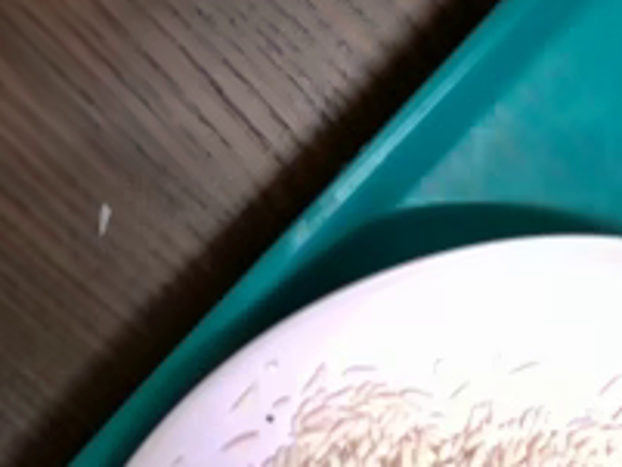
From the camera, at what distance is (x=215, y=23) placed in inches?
7.40

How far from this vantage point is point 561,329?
20.9cm

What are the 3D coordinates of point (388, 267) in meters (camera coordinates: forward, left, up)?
(0.200, -0.014, -0.007)

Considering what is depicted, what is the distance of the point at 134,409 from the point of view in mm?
181

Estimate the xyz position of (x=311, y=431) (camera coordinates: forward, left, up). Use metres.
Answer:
(0.200, 0.000, -0.039)

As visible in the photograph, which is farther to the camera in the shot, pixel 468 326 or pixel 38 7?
pixel 468 326

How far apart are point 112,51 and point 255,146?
0.105 feet

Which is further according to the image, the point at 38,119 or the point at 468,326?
the point at 468,326

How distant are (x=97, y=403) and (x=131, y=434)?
0.015m

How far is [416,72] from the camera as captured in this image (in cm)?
20.0

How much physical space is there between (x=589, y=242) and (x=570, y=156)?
0.082ft

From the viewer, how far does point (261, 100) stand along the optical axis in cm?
19.3

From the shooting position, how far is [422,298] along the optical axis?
0.196 meters

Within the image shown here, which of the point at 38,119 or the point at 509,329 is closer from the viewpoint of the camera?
the point at 38,119

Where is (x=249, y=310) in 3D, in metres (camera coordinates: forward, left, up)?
(0.183, 0.012, -0.014)

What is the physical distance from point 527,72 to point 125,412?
0.098m

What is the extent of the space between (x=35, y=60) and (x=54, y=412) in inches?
2.69

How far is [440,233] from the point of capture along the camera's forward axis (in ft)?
0.666

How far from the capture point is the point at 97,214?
7.42 inches

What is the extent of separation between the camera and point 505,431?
21.0 cm

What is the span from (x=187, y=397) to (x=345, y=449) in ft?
0.129
